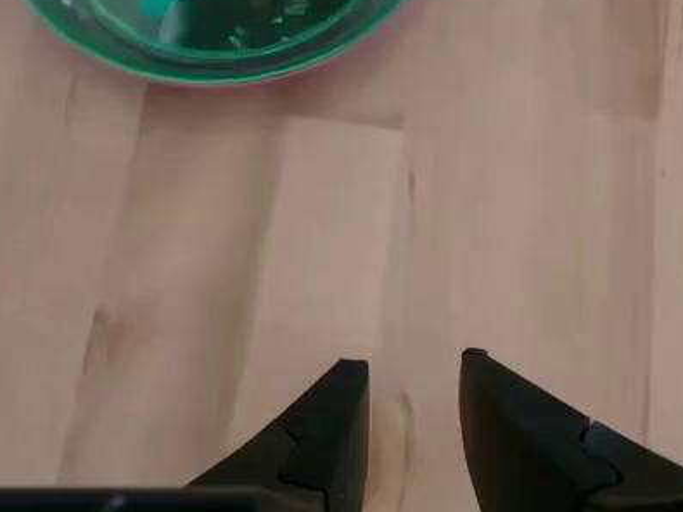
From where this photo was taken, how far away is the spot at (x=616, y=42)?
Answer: Approximately 0.205 metres.
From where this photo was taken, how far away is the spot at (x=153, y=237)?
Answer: Approximately 0.187 metres.
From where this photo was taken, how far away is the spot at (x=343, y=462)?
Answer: Approximately 0.066 metres.
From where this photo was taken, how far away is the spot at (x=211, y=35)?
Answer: Approximately 0.202 metres.
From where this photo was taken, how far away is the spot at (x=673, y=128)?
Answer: Approximately 0.197 metres.
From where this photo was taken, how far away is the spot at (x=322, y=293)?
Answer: Approximately 0.182 metres.
